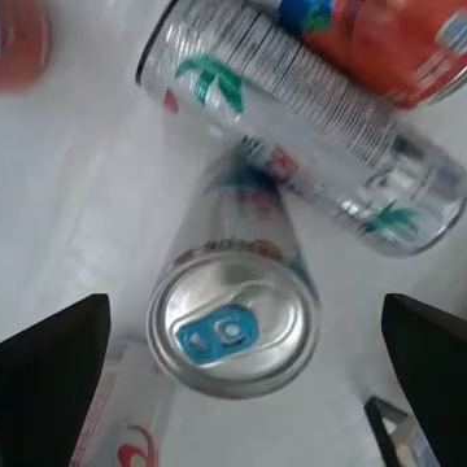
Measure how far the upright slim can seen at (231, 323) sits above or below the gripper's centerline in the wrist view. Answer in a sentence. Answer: Move 1.3 cm down.
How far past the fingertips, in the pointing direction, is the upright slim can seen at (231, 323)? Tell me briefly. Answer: Close to 1.5 cm.
